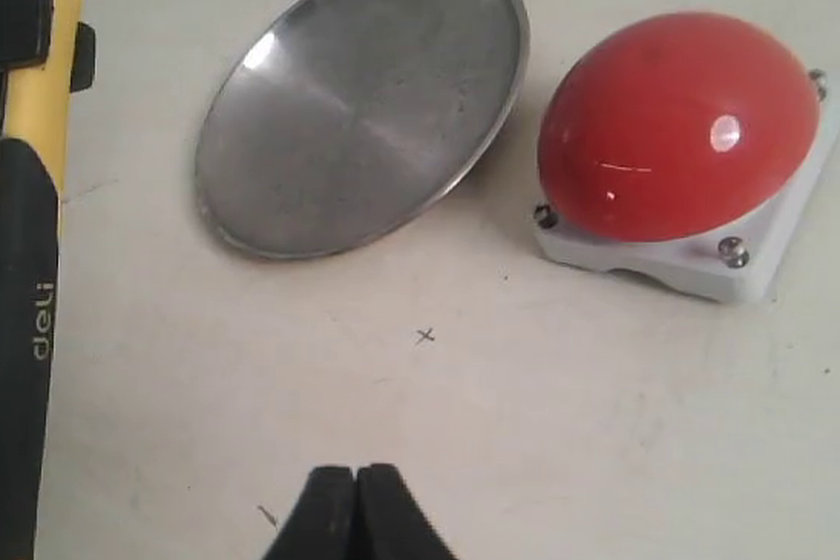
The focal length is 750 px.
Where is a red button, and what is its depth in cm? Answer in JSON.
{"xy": [679, 126], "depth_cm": 24.7}
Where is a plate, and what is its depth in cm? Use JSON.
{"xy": [365, 111], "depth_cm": 42.0}
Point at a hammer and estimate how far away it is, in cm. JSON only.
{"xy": [14, 342], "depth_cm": 22.1}
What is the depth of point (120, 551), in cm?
37.2
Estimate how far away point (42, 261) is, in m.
0.227
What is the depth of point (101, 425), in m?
0.418
